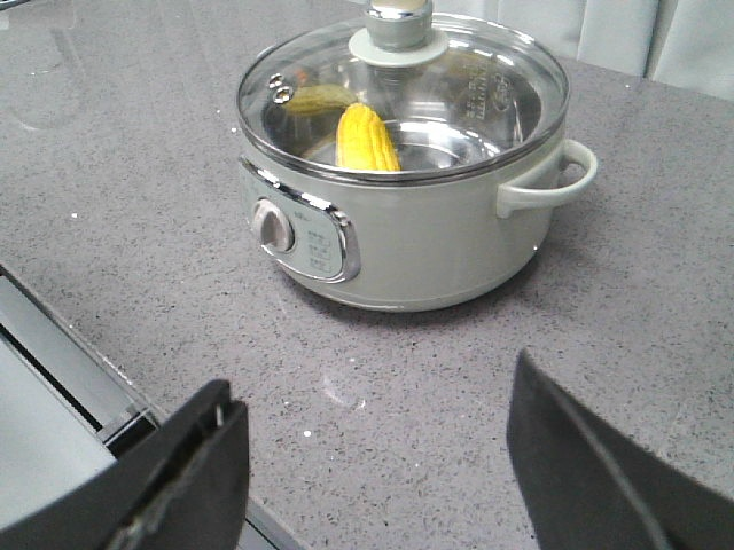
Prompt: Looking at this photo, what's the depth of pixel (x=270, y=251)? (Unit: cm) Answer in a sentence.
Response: It's about 41.1 cm away.

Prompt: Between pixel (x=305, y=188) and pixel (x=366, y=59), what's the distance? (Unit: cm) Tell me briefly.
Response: Looks like 10.2 cm.

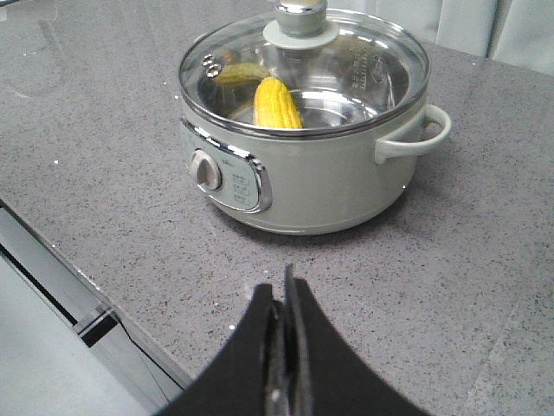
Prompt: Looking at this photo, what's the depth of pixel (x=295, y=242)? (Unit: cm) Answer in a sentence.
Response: It's about 43.3 cm away.

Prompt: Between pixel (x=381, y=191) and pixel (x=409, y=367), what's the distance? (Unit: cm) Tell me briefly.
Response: Looks like 14.9 cm.

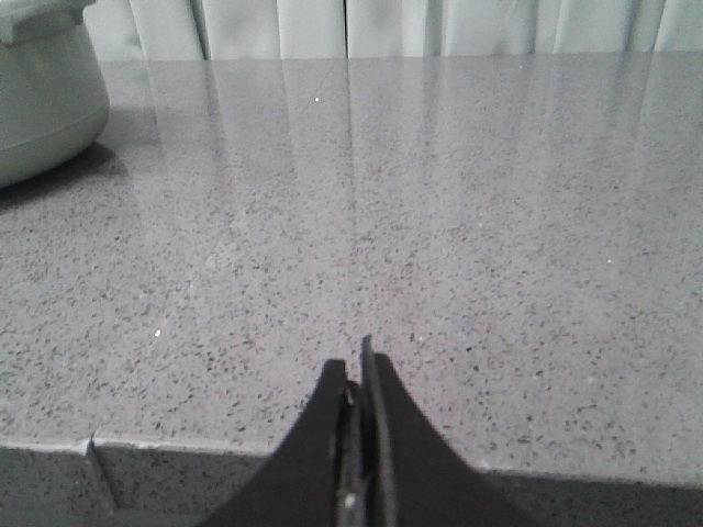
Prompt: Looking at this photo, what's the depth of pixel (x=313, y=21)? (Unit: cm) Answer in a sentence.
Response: It's about 71.6 cm away.

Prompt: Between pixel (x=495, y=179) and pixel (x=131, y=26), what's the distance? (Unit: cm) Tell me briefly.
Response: Looks like 60.1 cm.

